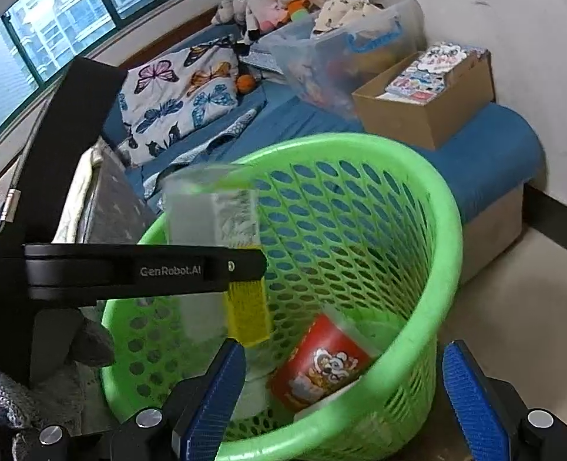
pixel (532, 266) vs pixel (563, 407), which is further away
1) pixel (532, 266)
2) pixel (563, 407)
1
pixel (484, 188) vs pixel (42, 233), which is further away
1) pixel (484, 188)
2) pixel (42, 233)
1
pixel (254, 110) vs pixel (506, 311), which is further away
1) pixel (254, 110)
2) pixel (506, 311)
1
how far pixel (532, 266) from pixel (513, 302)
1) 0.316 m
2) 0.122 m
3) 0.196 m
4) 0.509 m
2
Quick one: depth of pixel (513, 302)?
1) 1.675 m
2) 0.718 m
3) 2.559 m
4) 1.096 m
2
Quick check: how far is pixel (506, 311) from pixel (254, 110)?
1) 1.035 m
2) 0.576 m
1
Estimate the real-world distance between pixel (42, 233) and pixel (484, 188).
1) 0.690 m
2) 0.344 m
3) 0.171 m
1
